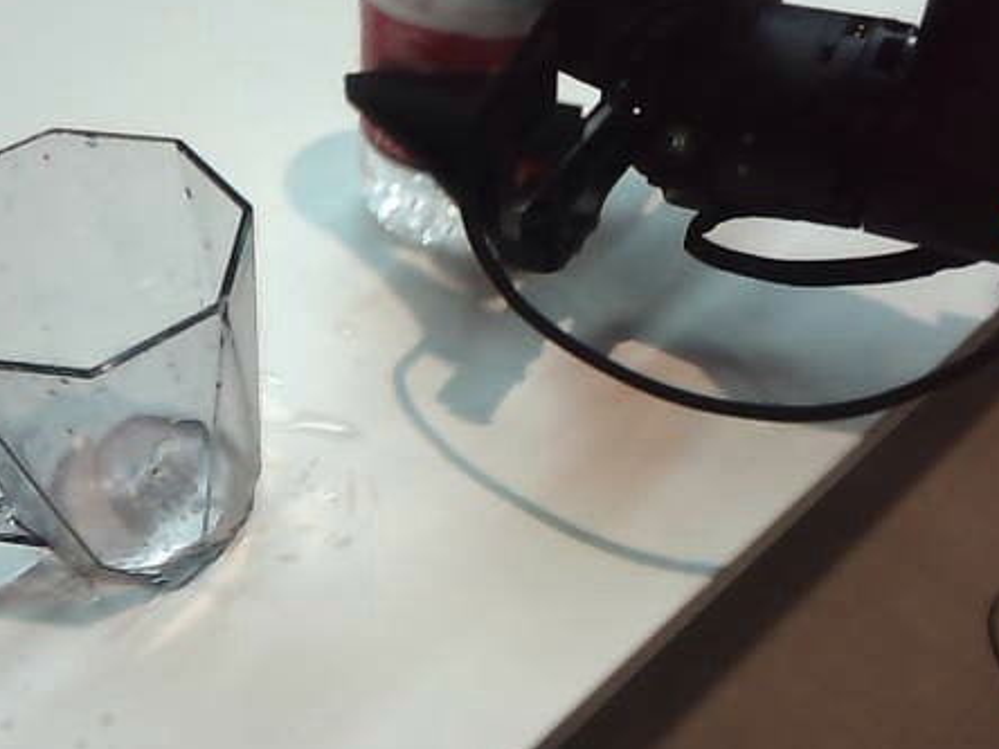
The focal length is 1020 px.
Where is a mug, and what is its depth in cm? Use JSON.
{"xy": [68, 273], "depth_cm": 27.5}
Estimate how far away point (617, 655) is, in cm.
27.7
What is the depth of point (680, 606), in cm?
28.6
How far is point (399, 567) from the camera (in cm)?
29.4
